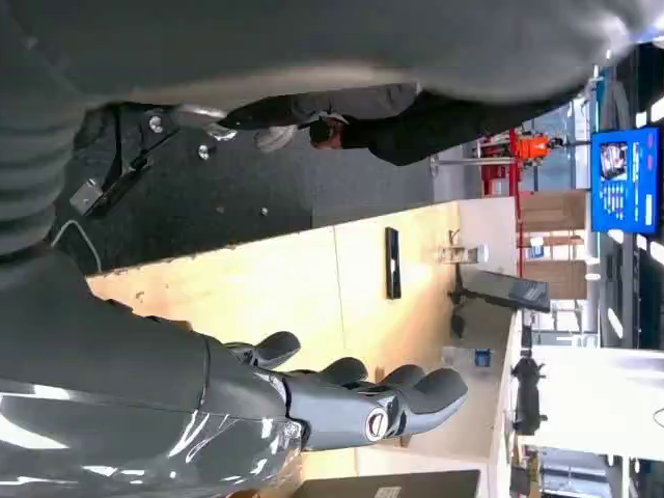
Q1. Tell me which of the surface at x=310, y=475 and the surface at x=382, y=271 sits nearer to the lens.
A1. the surface at x=310, y=475

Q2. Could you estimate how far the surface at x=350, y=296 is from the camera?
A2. 822 mm

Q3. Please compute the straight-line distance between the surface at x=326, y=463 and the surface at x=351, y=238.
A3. 386 mm

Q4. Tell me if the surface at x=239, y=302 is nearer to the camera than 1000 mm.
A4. yes

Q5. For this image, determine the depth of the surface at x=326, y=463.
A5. 736 mm

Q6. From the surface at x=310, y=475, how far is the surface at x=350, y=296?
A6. 303 mm

